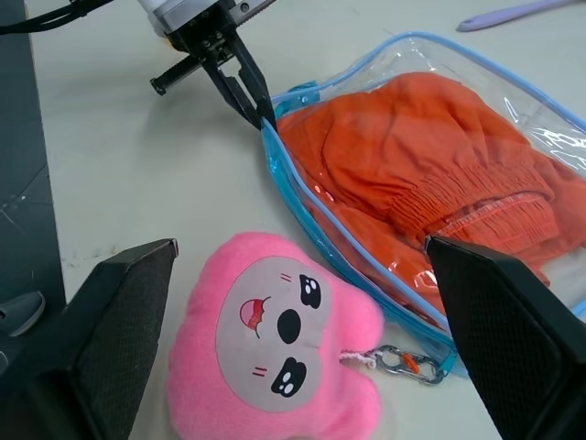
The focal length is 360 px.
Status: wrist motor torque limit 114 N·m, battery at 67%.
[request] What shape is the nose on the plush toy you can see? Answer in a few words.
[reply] A rounded oval
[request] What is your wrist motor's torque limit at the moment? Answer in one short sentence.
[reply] My wrist motor's torque limit is 114 N·m.
[request] is the pink plush charm at (275,354) nearer to camera compared to the point at (213,156)
Answer yes or no.
[reply] Yes
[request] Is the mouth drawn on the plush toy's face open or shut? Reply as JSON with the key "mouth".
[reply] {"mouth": "open"}
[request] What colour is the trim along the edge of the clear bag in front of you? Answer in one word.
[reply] Blue
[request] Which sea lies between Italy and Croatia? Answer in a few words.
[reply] The Adriatic Sea
[request] I want to know how far the point at (297,88) is from the camera. Report lengths in meters.
[reply] Approximately 0.320 meters
